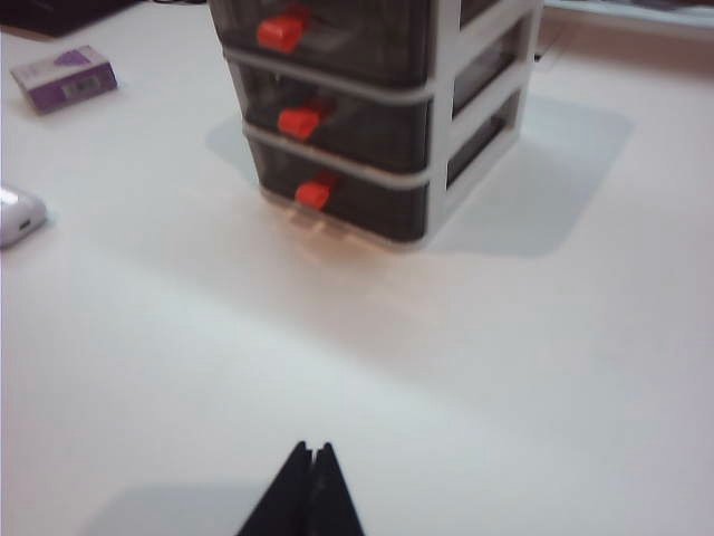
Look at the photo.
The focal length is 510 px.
[request] Along whichever side is longest, how long is the purple-and-white box?
1. 3 in 2. 1 in 3. 2 in
[reply] 1
[request] Nearer to camera: the purple-and-white box, or the drawer at (370, 41)?
1. the drawer 2. the purple-and-white box
[reply] 1
